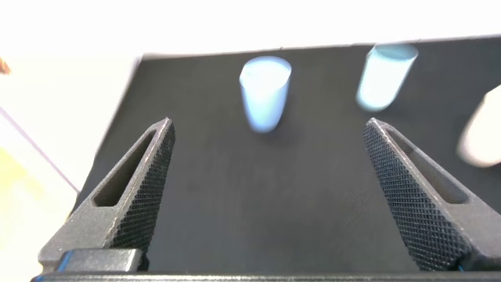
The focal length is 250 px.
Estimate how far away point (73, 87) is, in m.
0.440
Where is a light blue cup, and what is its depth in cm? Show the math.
Pixel: (263, 93)
Edges: (241, 89), (285, 98)
Size in the image = √((285 - 241)² + (98 - 89)²) = 45 px
True size ≈ 7.5 cm
Depth = focal length × true size / size in the image = 250 × 7.5 / 45 = 41.7 cm
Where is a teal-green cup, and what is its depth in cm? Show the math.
Pixel: (384, 74)
Edges: (365, 65), (402, 84)
Size in the image = √((402 - 365)² + (84 - 65)²) = 42 px
True size ≈ 7.4 cm
Depth = focal length × true size / size in the image = 250 × 7.4 / 42 = 44.0 cm
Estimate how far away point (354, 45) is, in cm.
68.7
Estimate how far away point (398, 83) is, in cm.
44.8
